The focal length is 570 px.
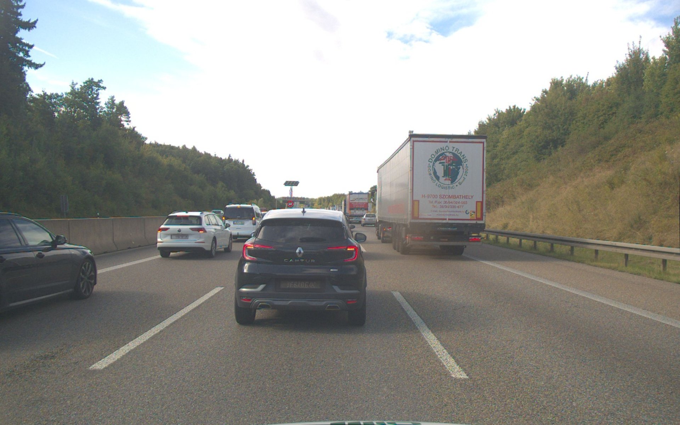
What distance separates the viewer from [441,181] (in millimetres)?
18759

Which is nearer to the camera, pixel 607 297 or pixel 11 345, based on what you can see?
pixel 11 345

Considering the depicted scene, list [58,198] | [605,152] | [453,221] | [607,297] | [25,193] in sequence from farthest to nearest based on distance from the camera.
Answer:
1. [58,198]
2. [25,193]
3. [605,152]
4. [453,221]
5. [607,297]

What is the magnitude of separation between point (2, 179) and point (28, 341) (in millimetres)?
51581

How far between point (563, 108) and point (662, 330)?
5274 centimetres

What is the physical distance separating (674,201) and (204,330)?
74.4 ft

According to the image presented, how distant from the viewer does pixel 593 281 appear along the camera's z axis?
44.2ft

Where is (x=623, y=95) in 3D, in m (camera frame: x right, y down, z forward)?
(25.01, -9.78, 51.53)

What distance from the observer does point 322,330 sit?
7.22 meters

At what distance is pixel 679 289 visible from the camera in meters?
12.0

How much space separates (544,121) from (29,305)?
55455 millimetres

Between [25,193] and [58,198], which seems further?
[58,198]

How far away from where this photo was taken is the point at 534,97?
220ft

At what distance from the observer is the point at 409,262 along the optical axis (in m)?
18.0

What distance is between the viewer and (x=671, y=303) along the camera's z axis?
10138 mm

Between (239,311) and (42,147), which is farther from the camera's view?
(42,147)

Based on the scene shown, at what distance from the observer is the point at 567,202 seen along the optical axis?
3294cm

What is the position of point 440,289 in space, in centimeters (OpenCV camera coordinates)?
(195, 159, 1176)

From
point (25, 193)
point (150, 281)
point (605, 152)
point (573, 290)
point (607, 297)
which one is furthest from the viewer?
point (25, 193)

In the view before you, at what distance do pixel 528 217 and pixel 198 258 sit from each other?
26141 millimetres

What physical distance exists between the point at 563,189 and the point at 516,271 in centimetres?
2712

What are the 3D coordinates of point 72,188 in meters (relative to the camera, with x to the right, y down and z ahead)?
(-31.98, -2.28, 66.97)

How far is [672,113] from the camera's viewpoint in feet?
131
